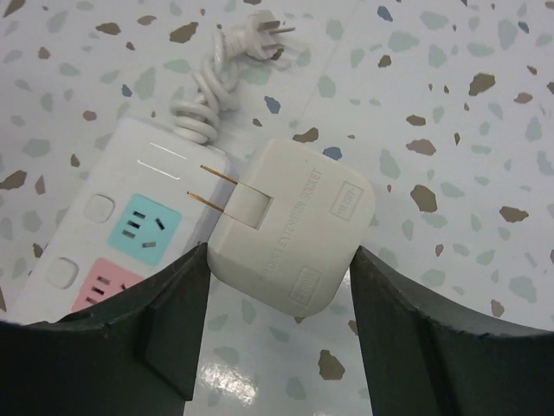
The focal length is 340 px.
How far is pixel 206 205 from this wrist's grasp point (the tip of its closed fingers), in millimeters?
71

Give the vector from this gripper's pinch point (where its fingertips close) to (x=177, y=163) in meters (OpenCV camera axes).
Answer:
(-0.063, -0.048, 0.057)

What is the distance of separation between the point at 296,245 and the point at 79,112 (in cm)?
20.9

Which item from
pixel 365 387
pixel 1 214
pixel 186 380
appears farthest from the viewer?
pixel 1 214

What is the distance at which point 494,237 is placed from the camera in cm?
22.9

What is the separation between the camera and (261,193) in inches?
5.44

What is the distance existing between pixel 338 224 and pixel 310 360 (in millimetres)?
116

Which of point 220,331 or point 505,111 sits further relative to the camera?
point 505,111

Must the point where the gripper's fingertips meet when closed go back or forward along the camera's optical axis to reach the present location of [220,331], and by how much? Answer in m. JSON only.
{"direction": "forward", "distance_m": 0.066}

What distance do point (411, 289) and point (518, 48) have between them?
265 millimetres

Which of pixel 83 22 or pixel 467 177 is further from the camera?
pixel 83 22

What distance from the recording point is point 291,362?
0.212 m

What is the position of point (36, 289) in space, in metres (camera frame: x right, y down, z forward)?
(-0.140, 0.044, 0.191)

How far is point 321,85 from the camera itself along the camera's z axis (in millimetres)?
252

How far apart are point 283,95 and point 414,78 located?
99 millimetres

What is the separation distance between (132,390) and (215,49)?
8.45 inches

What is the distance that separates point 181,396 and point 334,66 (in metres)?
0.236

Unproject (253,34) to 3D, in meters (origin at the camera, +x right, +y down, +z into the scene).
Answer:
(-0.021, -0.122, 0.231)

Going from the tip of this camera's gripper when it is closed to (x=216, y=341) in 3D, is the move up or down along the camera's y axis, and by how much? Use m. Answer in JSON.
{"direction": "down", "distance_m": 0.063}

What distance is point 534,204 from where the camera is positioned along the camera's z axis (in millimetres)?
234

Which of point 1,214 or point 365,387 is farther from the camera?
point 1,214

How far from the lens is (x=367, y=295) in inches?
4.62

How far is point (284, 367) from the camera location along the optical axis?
0.694 feet

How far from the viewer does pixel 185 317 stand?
0.109 m

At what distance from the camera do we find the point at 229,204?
0.139m

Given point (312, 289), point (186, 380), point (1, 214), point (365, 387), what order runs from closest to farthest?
point (186, 380) → point (312, 289) → point (365, 387) → point (1, 214)

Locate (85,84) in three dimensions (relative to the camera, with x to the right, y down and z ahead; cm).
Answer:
(-14.8, -9.6, 25.1)
